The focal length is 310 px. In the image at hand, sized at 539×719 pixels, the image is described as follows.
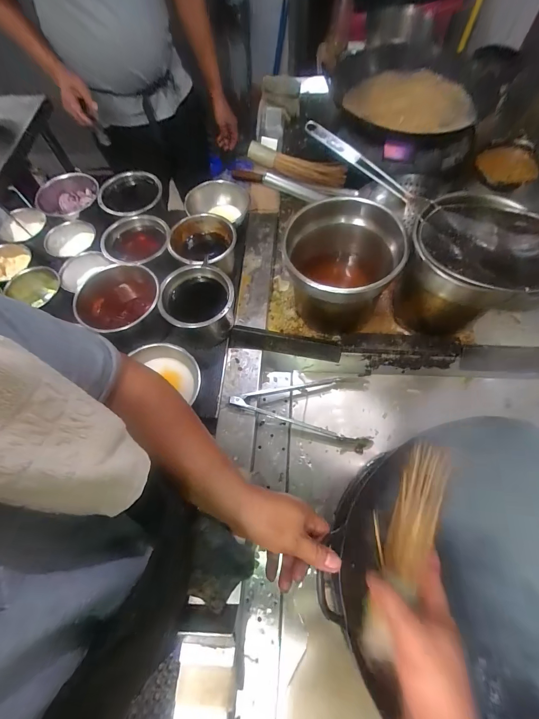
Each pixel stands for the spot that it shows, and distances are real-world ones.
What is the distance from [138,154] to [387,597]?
1407 mm

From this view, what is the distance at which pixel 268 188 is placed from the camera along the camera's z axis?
3.129 ft

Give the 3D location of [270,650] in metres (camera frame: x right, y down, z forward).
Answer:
(0.002, 0.478, 0.511)

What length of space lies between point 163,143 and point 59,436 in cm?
119.5

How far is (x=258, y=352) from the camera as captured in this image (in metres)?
0.708

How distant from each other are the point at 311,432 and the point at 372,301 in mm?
317

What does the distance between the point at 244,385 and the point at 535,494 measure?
0.495m

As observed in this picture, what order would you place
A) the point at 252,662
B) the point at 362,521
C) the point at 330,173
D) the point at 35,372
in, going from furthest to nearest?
1. the point at 330,173
2. the point at 252,662
3. the point at 362,521
4. the point at 35,372

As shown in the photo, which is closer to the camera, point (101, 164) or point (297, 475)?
point (297, 475)

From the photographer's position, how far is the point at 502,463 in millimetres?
388

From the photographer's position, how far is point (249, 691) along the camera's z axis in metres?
0.492

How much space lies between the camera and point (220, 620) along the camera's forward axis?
48.6cm

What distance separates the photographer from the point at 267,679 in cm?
49.9

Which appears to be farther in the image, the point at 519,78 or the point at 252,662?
the point at 519,78

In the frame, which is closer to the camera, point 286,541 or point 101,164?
point 286,541

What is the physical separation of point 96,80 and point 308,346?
1.037 meters

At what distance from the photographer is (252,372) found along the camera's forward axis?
2.268ft

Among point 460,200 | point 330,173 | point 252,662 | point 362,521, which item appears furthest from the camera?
point 330,173

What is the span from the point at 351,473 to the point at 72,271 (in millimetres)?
802

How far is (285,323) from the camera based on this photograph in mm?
744

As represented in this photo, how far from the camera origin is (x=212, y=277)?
69.6 cm

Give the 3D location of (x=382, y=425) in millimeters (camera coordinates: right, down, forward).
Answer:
(233, 137, 641)

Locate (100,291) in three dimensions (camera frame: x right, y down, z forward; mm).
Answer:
(-391, -157, 717)
